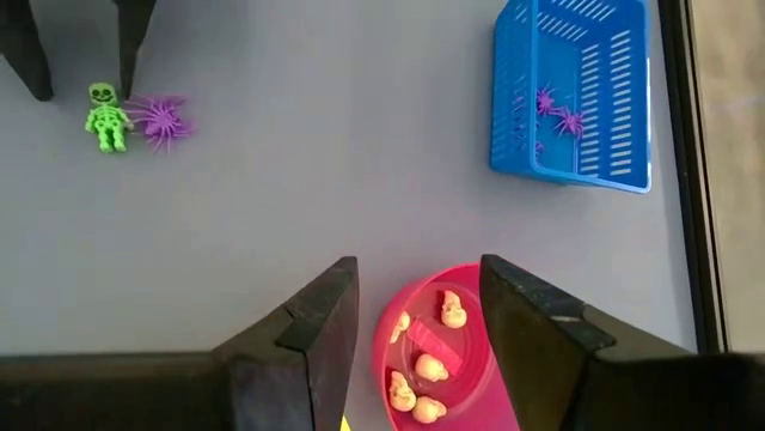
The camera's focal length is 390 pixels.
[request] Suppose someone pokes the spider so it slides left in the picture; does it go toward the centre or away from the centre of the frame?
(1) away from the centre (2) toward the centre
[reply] 1
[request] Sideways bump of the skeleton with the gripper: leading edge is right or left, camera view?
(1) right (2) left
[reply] 2
